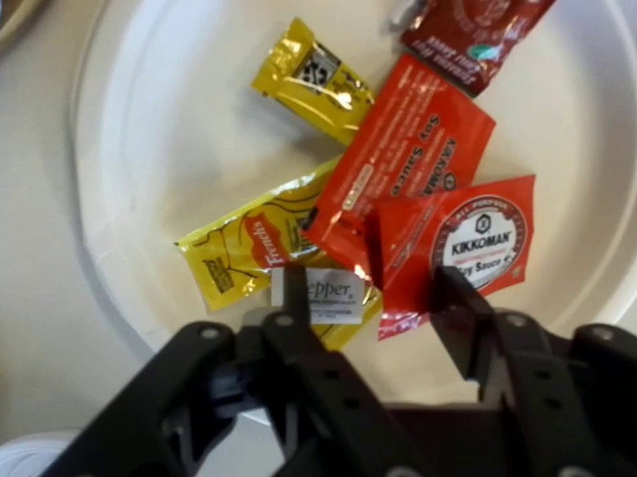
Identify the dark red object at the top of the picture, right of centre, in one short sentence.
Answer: It is a dark red condiment packet, partly cut off by the edge of the picture.
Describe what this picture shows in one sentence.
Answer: A black gripper reaches over a round white plate holding several condiment packets, including red Kikkoman soy sauce, yellow sachets and a small white pepper packet.
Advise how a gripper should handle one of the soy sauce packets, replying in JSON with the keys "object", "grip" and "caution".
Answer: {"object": "soy sauce packet", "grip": "pinch gently by a sealed edge", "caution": "avoid squeezing the middle, as the packet could burst and leak"}
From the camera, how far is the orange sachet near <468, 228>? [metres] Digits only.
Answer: 0.177
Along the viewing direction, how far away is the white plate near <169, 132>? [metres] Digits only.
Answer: 0.175
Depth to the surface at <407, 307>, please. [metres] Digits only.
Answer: 0.166
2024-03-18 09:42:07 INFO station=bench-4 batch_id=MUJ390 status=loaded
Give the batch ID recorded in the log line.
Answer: MUJ390
